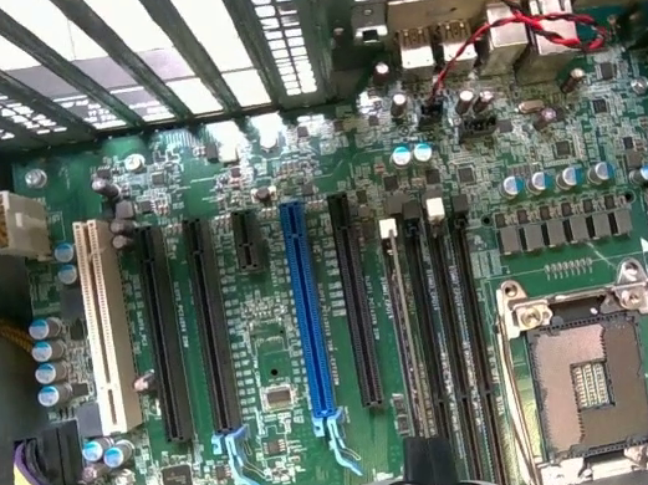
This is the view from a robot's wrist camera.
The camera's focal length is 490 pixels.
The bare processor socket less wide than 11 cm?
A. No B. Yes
B
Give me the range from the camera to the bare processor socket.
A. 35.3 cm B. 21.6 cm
B
